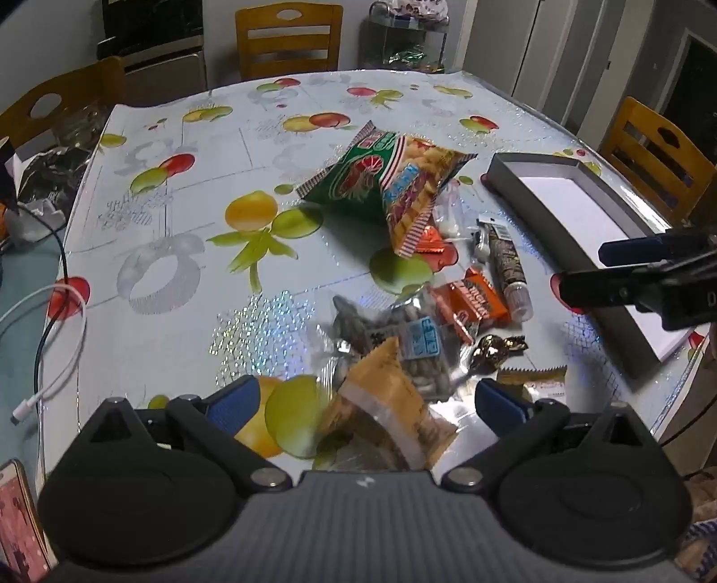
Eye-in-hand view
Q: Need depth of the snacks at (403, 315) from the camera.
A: Approx. 0.210 m
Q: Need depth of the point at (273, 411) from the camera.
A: Approx. 0.197 m
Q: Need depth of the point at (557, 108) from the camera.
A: Approx. 2.013 m
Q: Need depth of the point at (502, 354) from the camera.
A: Approx. 0.225 m
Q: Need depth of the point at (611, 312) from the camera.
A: Approx. 0.247 m
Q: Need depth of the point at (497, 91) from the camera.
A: Approx. 0.599 m
